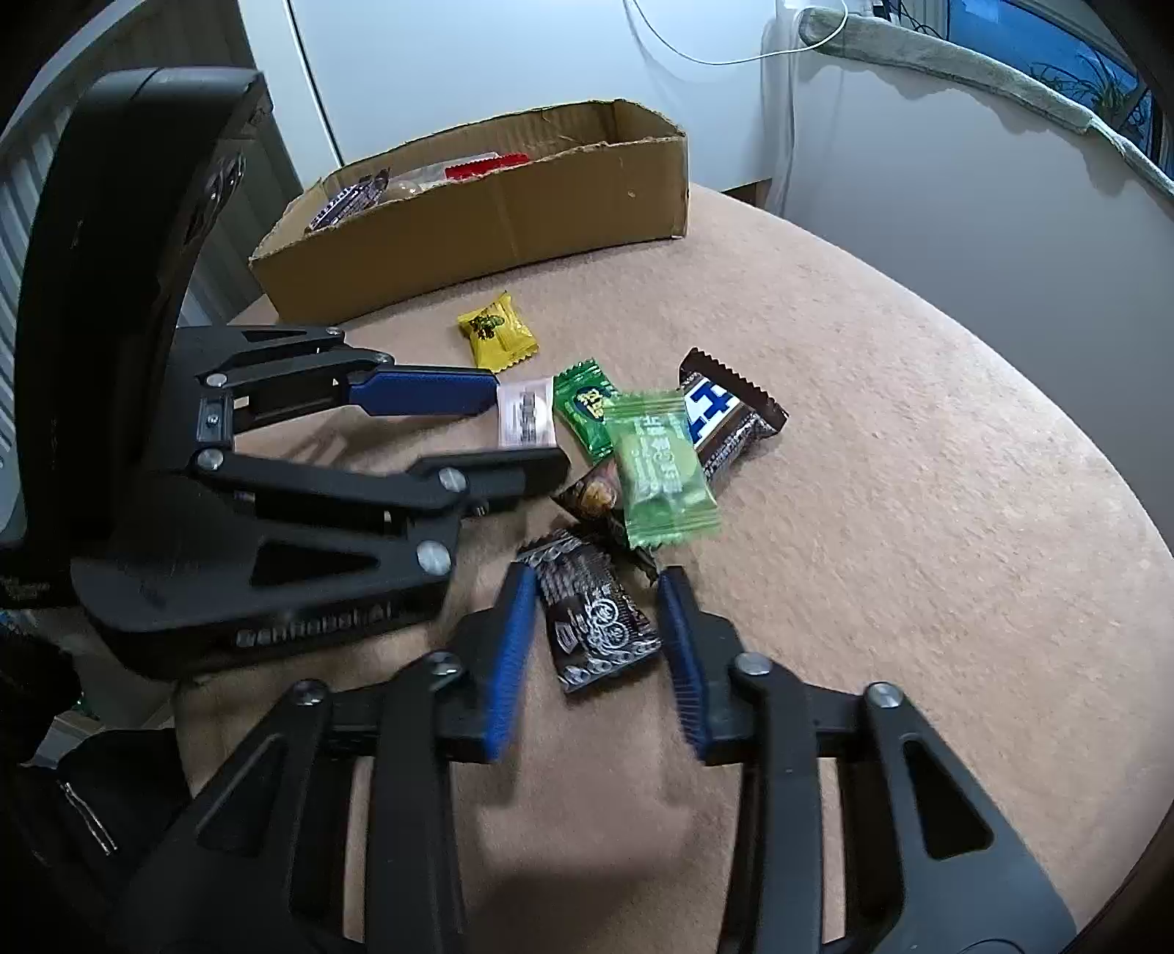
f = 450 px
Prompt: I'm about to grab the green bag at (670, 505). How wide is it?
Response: 0.9 inches.

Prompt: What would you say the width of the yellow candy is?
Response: 1.0 inches.

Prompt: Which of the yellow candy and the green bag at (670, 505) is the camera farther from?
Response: The yellow candy.

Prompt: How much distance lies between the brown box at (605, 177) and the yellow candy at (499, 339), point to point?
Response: 4.1 inches.

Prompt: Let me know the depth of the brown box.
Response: 7.8 inches.

